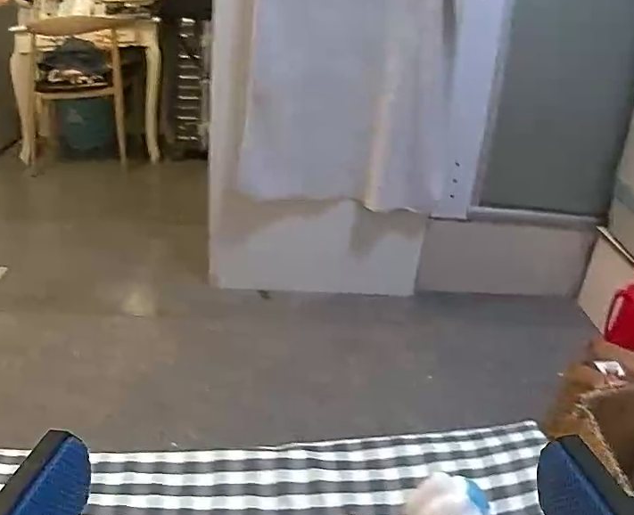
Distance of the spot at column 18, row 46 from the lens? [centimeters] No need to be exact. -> 217cm.
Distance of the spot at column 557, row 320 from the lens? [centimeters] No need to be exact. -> 161cm.
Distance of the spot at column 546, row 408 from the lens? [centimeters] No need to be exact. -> 126cm.
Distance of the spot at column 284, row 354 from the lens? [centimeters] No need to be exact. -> 137cm.
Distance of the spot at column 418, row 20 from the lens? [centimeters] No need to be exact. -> 124cm.
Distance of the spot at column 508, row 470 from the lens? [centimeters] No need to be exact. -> 34cm.
